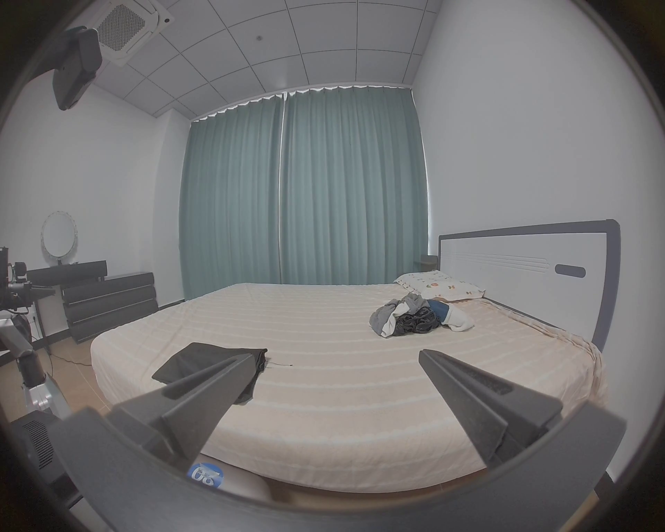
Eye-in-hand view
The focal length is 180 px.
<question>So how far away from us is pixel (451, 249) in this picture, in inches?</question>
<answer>53.4 inches</answer>
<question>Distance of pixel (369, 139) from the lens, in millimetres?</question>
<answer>1802 millimetres</answer>
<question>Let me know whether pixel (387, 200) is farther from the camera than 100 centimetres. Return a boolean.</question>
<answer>true</answer>
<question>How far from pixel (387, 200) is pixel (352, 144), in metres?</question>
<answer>0.776 metres</answer>
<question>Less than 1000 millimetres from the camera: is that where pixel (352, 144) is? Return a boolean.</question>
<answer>false</answer>
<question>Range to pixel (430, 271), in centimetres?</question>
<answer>174.3 centimetres</answer>
